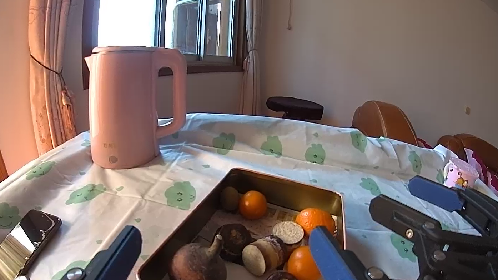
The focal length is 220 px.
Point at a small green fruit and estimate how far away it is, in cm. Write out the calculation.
Position in the image: (230, 199)
Edges: (226, 211), (233, 187)
Apparent span = sqrt((233 - 226)^2 + (211 - 187)^2) = 25 px
Physical span: about 3.1 cm
Depth = focal length * physical span / apparent span = 220 * 3.1 / 25 = 27.3 cm
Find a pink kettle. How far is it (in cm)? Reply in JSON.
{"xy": [131, 109], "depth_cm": 33.3}
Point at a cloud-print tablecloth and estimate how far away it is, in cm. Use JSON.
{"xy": [145, 194], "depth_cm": 29.1}
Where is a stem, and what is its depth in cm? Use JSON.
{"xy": [216, 246], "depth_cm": 15.8}
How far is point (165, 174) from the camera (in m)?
0.347
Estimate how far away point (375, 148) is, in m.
0.404
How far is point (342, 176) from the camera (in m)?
0.374
